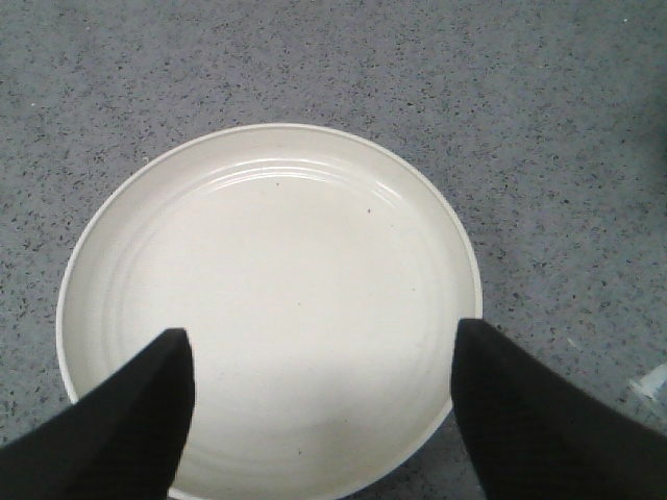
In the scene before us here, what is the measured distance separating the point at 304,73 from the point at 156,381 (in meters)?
0.31

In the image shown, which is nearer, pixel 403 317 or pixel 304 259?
pixel 403 317

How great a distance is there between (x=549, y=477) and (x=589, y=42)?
0.39 m

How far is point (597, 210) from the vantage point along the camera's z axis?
0.30 meters

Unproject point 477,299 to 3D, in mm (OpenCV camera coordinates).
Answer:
(72, 32, 239)

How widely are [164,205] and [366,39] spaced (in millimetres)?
203

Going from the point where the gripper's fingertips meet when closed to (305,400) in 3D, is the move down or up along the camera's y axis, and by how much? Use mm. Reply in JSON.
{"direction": "down", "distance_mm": 48}

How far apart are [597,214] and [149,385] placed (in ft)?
0.93

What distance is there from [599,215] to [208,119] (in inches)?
9.66

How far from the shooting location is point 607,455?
6.8 cm

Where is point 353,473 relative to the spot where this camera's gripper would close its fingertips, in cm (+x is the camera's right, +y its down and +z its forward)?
(1.3, 6.7, 8.8)

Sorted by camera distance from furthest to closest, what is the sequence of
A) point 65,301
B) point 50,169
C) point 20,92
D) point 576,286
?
point 20,92, point 50,169, point 576,286, point 65,301

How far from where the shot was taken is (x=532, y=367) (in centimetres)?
9.6

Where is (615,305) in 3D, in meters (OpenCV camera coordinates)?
(0.151, 0.039, 0.268)

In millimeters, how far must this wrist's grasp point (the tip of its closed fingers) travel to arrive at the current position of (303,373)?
131

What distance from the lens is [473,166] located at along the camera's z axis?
1.049 feet

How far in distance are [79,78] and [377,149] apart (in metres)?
0.23

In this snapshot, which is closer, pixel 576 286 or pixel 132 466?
pixel 132 466

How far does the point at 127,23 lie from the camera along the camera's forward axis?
1.329 ft

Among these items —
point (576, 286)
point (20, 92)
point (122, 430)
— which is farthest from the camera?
point (20, 92)

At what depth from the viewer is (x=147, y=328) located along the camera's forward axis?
259mm

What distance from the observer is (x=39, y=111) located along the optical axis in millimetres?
352

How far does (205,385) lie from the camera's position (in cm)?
24.3

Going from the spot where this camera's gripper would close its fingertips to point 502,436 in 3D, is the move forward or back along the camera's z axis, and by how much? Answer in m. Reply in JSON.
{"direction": "back", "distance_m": 0.028}

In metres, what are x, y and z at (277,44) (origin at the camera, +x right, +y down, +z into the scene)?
(-0.031, -0.137, 0.387)

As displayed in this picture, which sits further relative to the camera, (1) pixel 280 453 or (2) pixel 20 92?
(2) pixel 20 92

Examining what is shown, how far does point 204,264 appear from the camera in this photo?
278 millimetres
